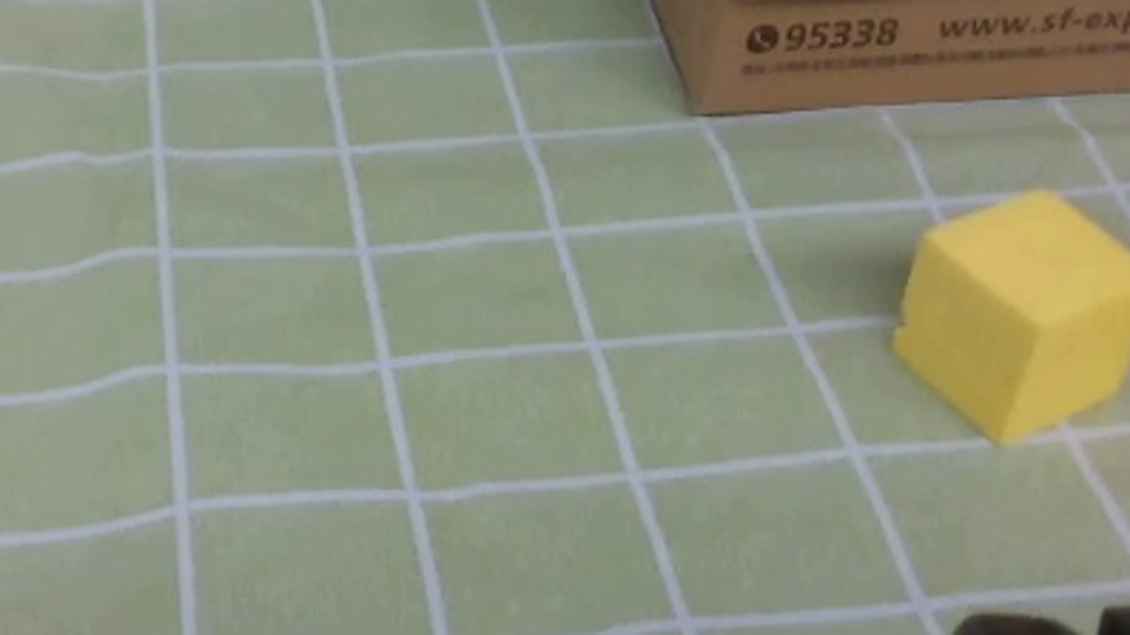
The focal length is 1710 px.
Query: How far should the jaws open to grab the yellow cube? Roughly is fine. Tell me briefly.
Result: Probably around 2 inches.
Query: depth from camera for the yellow cube
Roughly is fine. Answer in a sentence.
Result: The yellow cube sits about 14 inches away.
